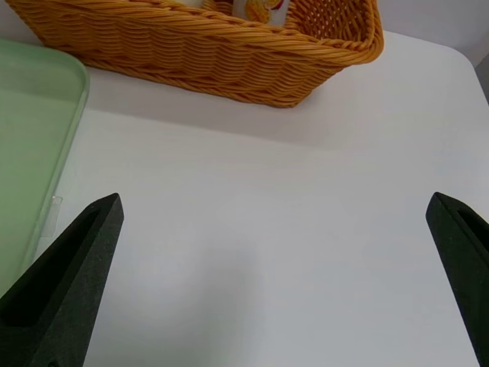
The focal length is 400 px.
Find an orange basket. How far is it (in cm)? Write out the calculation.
Pixel: (171, 43)
Edge pixels: (70, 53), (379, 53)
Span in the image = 379 - 70 = 309 px
Real span ≈ 23.8 cm
Depth = focal length * real span / span in the image = 400 * 23.8 / 309 = 30.8 cm
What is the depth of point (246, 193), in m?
0.304
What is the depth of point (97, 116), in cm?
30.9
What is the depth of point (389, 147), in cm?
36.8
